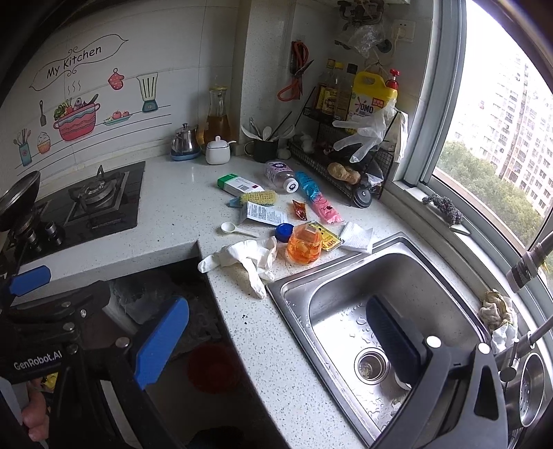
- Where in the image can you see an orange container?
- (304, 243)
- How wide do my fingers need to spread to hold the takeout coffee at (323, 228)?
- no takeout coffee in this image
